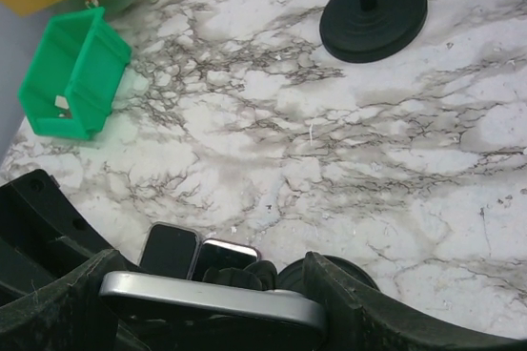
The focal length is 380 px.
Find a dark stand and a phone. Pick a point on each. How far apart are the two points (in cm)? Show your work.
Dark stand: at (370, 20), depth ≈ 39.9 cm
Phone: at (171, 246), depth ≈ 43.0 cm
Difference in the image plane ≈ 32.9 cm
Depth difference = 43.0 - 39.9 = 3.1 cm
Distance = √(difference in the image plane² + depth difference²) = √(32.9² + 3.1²) = 33.0 cm
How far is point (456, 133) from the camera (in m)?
0.345
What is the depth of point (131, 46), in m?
0.595
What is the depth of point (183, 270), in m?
0.414
